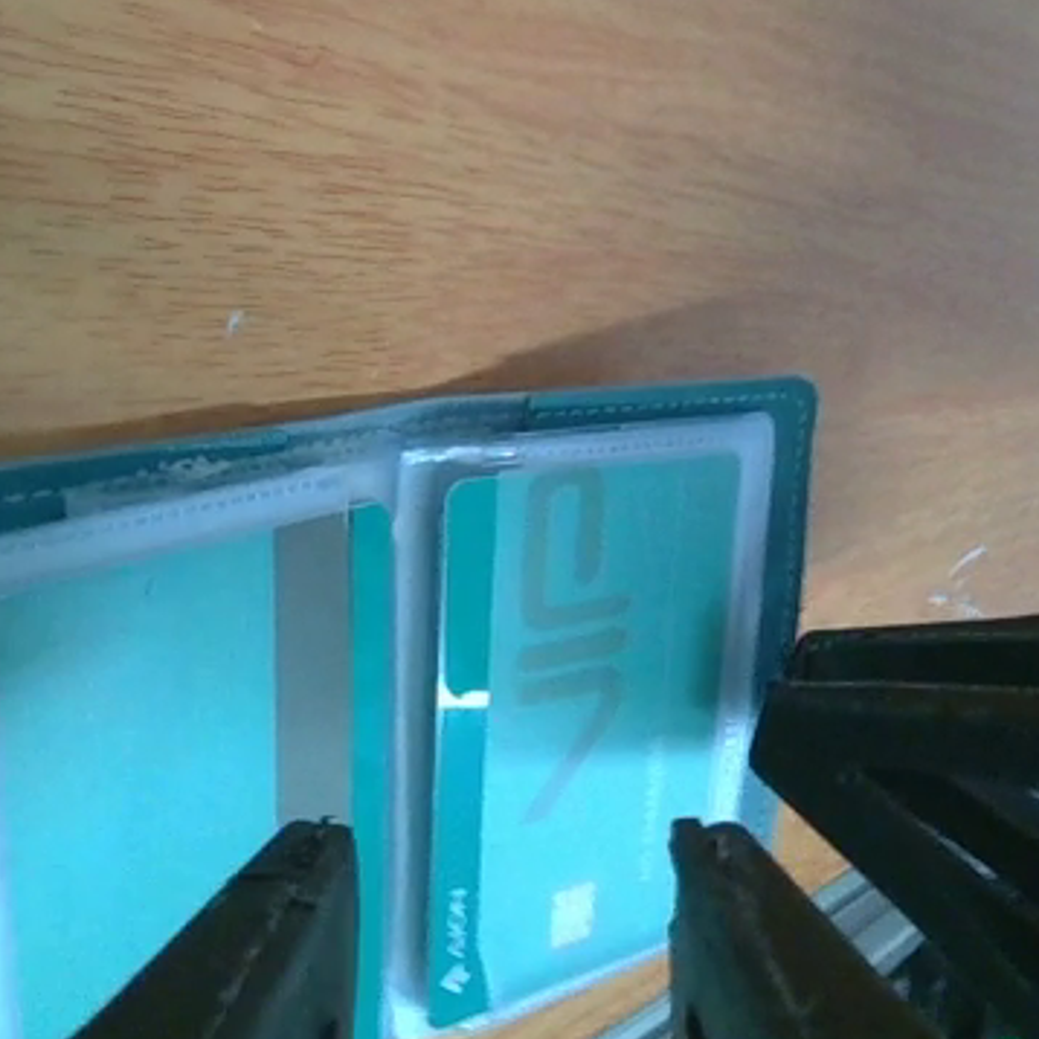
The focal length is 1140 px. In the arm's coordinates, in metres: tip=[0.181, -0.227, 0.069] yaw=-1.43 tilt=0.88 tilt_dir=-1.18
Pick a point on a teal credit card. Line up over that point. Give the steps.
Teal credit card: pixel (590, 605)
Spot straight below the gripper: (173, 705)
Gap right in the image ≈ 0.067 m
Gap up in the image ≈ -0.004 m
Image right, in the arm's axes = (cos(yaw), sin(yaw)) = (cos(-1.43), sin(-1.43)) = (0.140, -0.990)
Image up, in the arm's axes = (-sin(yaw), cos(yaw)) = (0.990, 0.140)
Move = gap right × image right + gap up × image up = 0.067 × (0.140, -0.990) + (-0.004) × (0.990, 0.140) = (0.005, -0.067) m
Goal = tip + move = (0.181, -0.227) + (0.005, -0.067) = (0.186, -0.294) m
Distance to move = √(0.005² + (-0.067)²) = 0.067 m
Lined up before moving (within 0.02 m)? 0.067 ≥ 0.02, so no
